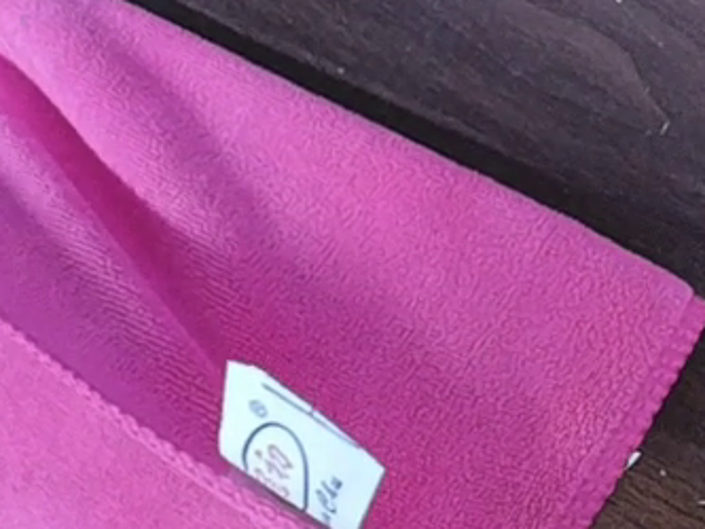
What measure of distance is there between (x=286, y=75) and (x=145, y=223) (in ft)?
0.182

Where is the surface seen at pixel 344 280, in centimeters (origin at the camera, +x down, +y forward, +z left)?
(0.4, 17.5, 0.2)

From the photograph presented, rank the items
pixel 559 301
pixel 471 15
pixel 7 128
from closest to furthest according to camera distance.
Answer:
pixel 559 301 < pixel 471 15 < pixel 7 128

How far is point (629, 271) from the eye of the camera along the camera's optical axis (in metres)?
0.159

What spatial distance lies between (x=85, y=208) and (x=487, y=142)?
0.372 ft

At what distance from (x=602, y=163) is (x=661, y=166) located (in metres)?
0.015

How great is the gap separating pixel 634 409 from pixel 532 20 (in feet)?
0.337

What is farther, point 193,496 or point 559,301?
point 193,496

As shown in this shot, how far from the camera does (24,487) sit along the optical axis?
0.196m

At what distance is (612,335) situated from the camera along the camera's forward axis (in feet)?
0.513

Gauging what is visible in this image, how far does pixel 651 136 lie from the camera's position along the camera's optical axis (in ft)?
0.553

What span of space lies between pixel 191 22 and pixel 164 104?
2.9 cm

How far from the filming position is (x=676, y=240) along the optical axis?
0.165 m

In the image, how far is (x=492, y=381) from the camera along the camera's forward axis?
162 mm

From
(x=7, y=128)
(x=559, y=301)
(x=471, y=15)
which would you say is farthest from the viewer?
(x=7, y=128)

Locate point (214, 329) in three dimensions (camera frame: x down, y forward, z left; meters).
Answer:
(0.017, 0.183, 0.036)

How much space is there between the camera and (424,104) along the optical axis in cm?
18.2

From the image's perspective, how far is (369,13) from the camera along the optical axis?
0.187m

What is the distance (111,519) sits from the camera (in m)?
0.189

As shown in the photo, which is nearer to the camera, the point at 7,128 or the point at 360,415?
the point at 360,415

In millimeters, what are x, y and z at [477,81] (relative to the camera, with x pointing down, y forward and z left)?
(-47, 179, -32)

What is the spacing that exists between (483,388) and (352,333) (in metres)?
0.034
